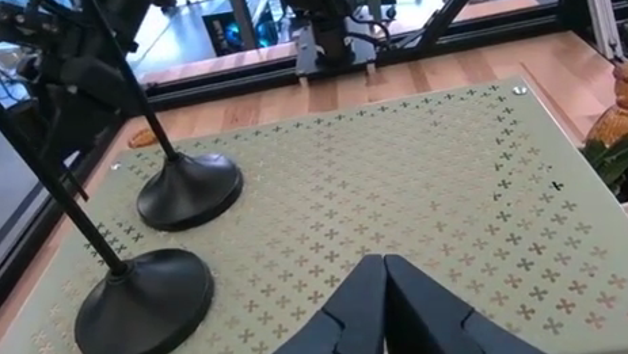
How much more remote from the camera is the surface at (261, 267) than the surface at (373, 353) (cm)? No need to be exact. Spell it out.
Seventeen centimetres.

The surface at (556, 254) is it farther from camera than the surface at (392, 258)? (yes/no)
Yes.

Could you check which is nearer to the camera, the surface at (351, 191) or the surface at (332, 76)?
The surface at (351, 191).

Tell me the distance between the surface at (392, 258) and the surface at (373, 353). Report lengths in cm. No need to be exact. Spell it out.
Four centimetres.

What depth would a depth sensor at the camera report for the surface at (162, 216) (cm)? No need to be exact. Spell it out.
Twenty-eight centimetres.

The surface at (351, 191) and the surface at (556, 254): distance (cm)? No need to be exact. Spell it out.
Twelve centimetres.

Find the distance between the surface at (261, 267) and the surface at (162, 216). Report lengths in cm. No need to be exact. Spell it out.
Eight centimetres.

